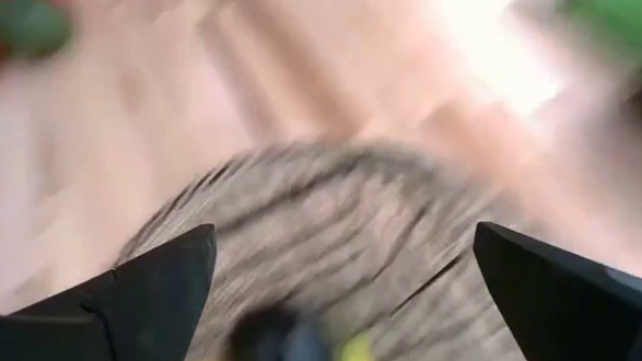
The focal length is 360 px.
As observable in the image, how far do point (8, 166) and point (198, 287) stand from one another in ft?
1.258

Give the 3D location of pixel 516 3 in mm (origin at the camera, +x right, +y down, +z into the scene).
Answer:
(200, -181, 358)

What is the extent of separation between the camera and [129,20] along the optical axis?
417 millimetres

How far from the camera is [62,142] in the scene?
35.3 centimetres

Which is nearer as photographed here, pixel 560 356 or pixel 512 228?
pixel 560 356

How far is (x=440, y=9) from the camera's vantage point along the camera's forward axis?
367 mm

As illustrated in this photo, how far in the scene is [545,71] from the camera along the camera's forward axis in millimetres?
324

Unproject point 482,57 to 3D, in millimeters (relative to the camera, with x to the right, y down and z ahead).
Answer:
(155, -118, 338)

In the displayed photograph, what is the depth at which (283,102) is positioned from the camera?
343 mm

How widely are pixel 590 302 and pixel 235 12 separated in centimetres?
42.5

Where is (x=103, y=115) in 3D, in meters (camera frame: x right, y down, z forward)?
(-0.226, -0.068, 0.362)

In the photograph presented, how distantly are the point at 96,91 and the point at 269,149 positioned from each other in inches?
8.45

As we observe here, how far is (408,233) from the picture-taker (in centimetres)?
27.7

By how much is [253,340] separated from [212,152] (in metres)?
0.185

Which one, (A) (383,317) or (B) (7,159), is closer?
(A) (383,317)

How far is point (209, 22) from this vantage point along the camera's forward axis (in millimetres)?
400

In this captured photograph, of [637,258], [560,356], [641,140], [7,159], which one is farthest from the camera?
[7,159]

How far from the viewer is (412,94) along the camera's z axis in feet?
1.083

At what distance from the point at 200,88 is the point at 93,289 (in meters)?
0.330

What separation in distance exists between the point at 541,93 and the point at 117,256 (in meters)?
0.398

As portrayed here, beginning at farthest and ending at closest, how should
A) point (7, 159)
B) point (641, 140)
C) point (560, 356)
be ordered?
point (7, 159)
point (641, 140)
point (560, 356)

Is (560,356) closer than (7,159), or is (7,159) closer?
(560,356)

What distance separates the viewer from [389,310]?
0.256m
